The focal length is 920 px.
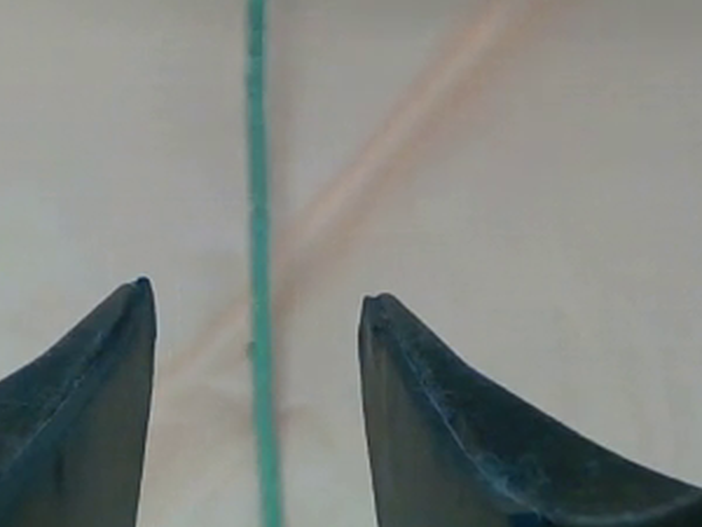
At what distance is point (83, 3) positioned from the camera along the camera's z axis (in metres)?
0.22

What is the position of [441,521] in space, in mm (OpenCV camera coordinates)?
(8, 22, 82)

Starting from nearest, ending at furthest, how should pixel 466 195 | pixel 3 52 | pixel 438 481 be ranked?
pixel 438 481, pixel 3 52, pixel 466 195

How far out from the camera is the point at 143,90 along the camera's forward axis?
0.23 metres

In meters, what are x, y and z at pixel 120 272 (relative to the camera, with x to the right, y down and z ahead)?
(-0.060, 0.002, 0.236)

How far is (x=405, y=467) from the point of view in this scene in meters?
0.10

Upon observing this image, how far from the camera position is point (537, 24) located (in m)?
0.24

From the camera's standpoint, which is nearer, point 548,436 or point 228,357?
point 548,436

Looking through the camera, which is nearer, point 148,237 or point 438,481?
point 438,481

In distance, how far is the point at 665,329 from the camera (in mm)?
258

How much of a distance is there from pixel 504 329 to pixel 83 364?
16.2cm

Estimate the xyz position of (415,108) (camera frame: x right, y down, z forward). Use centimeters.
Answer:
(1.6, -4.0, 23.7)

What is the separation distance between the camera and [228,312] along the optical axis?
9.53 inches

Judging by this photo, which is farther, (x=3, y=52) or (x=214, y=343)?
(x=214, y=343)

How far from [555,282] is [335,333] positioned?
0.06 m

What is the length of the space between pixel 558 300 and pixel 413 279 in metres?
0.04

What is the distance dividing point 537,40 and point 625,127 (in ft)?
0.11

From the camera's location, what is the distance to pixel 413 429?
9.7 centimetres

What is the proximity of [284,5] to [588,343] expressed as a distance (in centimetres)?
12.1

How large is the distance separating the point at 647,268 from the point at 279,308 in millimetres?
98

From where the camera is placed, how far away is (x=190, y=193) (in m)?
0.23

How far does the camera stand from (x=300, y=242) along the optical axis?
0.24 m

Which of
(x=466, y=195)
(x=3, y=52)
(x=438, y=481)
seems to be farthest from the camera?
(x=466, y=195)
